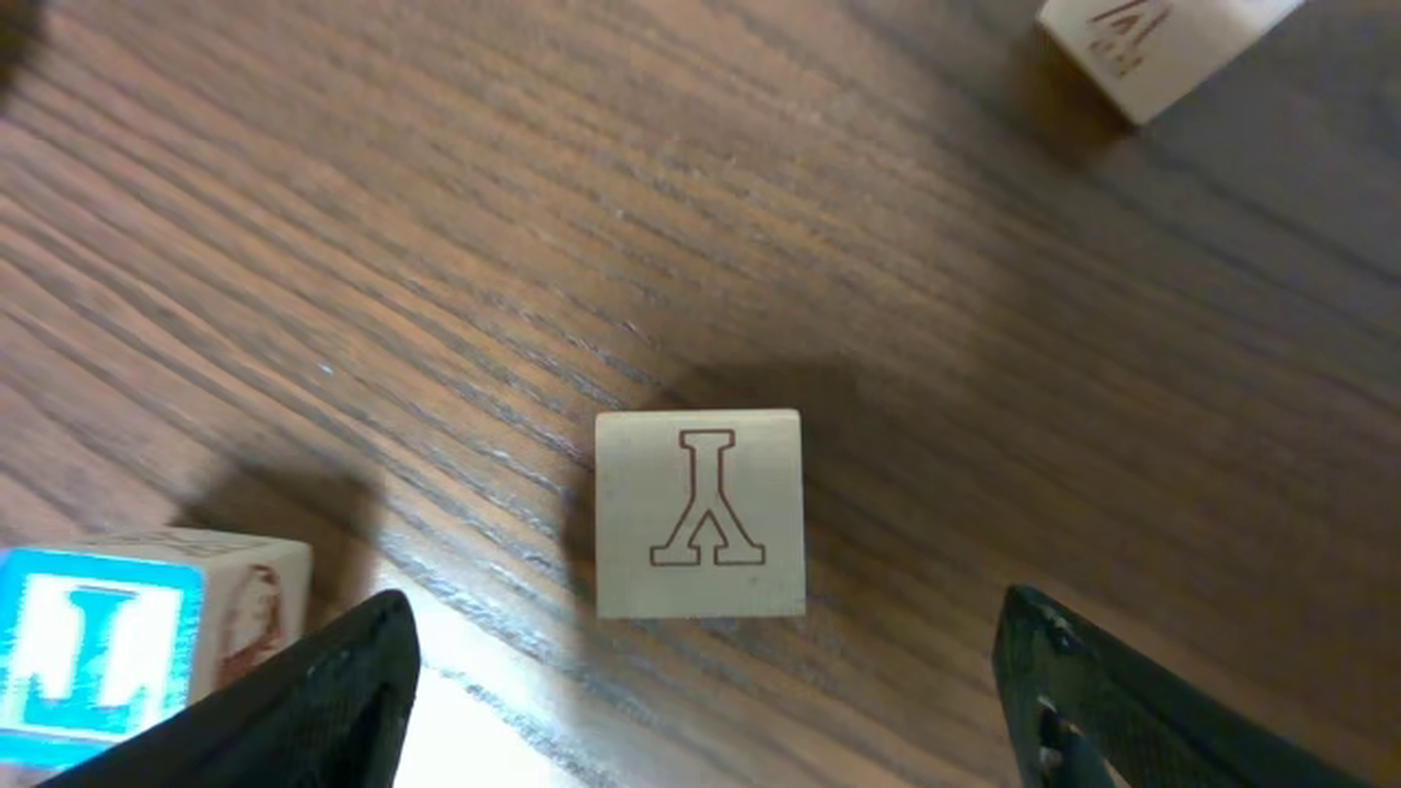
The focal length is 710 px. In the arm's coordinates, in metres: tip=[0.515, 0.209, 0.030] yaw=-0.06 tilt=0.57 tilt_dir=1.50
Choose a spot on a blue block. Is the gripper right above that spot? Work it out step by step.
Blue block: pixel (99, 611)
Where the gripper would land: (692, 642)
Gap right in the picture ≈ -0.086 m
Gap up in the picture ≈ 0.003 m
Picture right, in the arm's axes = (cos(yaw), sin(yaw)) = (cos(-0.06), sin(-0.06)) = (0.998, -0.060)
Picture up, in the arm's axes = (-sin(yaw), cos(yaw)) = (0.060, 0.998)
Move = gap right × picture right + gap up × picture up = -0.086 × (0.998, -0.060) + 0.003 × (0.060, 0.998) = (-0.086, 0.008) m
New position = tip + move = (0.515, 0.209) + (-0.086, 0.008) = (0.429, 0.217) m
Distance to move = √((-0.086)² + 0.008²) = 0.086 m
Lined up (within 0.02 m)? 0.086 ≥ 0.02, so no
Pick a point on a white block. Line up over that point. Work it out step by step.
White block: pixel (1150, 44)
Where the gripper would land: (692, 642)
Gap right in the picture ≈ 0.076 m
Gap up in the picture ≈ 0.097 m
Picture right, in the arm's axes = (cos(yaw), sin(yaw)) = (cos(-0.06), sin(-0.06)) = (0.998, -0.060)
Picture up, in the arm's axes = (-sin(yaw), cos(yaw)) = (0.060, 0.998)
Move = gap right × picture right + gap up × picture up = 0.076 × (0.998, -0.060) + 0.097 × (0.060, 0.998) = (0.082, 0.092) m
New position = tip + move = (0.515, 0.209) + (0.082, 0.092) = (0.597, 0.301) m
Distance to move = √(0.082² + 0.092²) = 0.123 m
Lined up before moving (within 0.02 m)? 0.123 ≥ 0.02, so no
